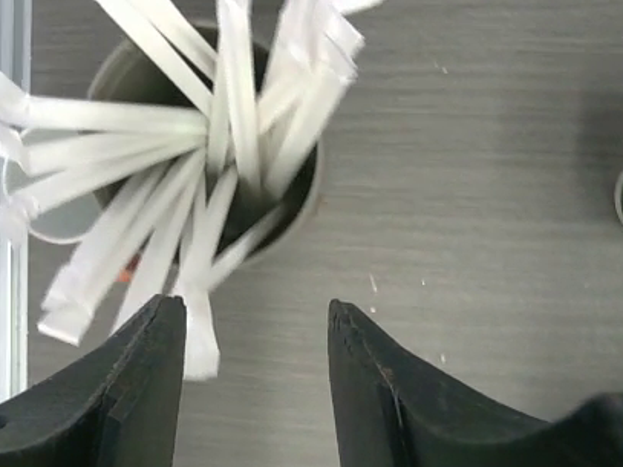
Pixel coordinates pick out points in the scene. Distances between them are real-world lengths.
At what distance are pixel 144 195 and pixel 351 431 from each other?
189mm

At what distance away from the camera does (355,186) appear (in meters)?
0.400

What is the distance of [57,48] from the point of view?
403 millimetres

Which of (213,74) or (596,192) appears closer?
(213,74)

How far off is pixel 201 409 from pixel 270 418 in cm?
4.9

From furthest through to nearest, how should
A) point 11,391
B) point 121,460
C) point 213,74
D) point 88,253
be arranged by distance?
1. point 11,391
2. point 213,74
3. point 88,253
4. point 121,460

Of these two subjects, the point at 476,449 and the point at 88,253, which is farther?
the point at 88,253

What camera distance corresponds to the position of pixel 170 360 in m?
0.123

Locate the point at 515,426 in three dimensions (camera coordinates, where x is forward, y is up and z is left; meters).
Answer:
(0.071, -0.022, -0.024)

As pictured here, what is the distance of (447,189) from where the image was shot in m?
0.397

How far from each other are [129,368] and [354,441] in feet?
0.138

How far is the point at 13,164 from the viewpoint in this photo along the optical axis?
223 millimetres

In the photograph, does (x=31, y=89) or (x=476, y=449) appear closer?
(x=476, y=449)

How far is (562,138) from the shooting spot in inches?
15.40

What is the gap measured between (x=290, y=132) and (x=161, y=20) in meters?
0.067

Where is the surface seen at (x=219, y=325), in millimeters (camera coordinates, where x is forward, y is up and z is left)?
(410, -63, 64)

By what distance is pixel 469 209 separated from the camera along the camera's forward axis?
0.397 m

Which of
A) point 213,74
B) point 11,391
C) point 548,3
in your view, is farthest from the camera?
point 11,391

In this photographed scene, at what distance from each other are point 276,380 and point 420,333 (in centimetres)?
10.2

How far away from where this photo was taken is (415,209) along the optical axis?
39.9cm

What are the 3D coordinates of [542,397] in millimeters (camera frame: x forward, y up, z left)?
(403, -107, -151)

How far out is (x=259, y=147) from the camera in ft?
0.891

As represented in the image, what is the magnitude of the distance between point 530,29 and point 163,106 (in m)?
0.240
